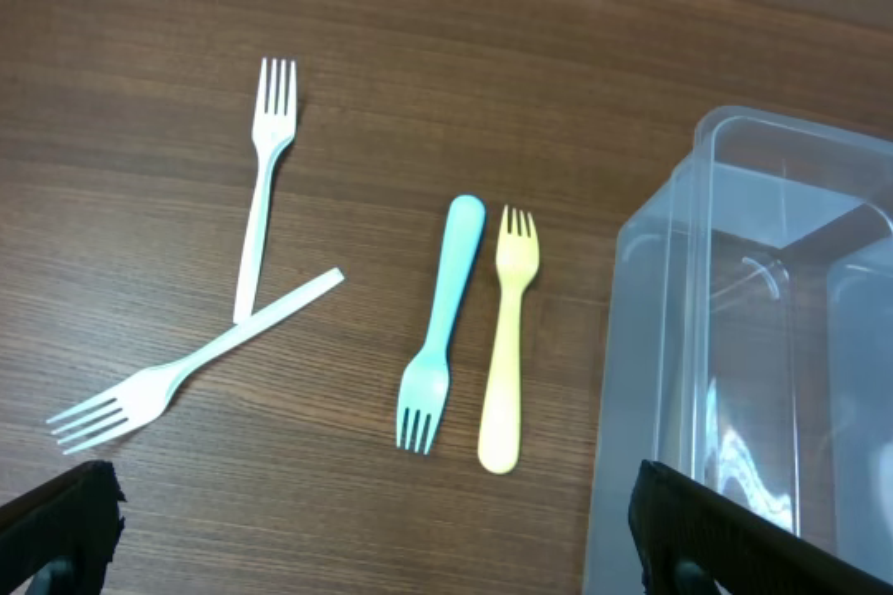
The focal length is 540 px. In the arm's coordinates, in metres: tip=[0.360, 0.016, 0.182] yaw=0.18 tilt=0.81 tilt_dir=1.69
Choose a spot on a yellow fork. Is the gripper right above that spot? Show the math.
Yellow fork: pixel (518, 238)
Going straight down, the gripper lands at: (349, 492)
Error right in the picture ~ 0.098 m
Error up in the picture ~ 0.145 m
Picture right, in the arm's axes = (cos(yaw), sin(yaw)) = (cos(0.18), sin(0.18)) = (0.984, 0.179)
Picture up, in the arm's axes = (-sin(yaw), cos(yaw)) = (-0.179, 0.984)
Move = error right * picture right + error up * picture up = 0.098 * (0.984, 0.179) + 0.145 * (-0.179, 0.984) = (0.070, 0.160) m
Target = tip + move = (0.360, 0.016) + (0.070, 0.160) = (0.430, 0.176) m
Length of the move = sqrt(0.070**2 + 0.160**2) = 0.175 m
Lined up (within 0.02 m)? 0.175 >= 0.02, so no
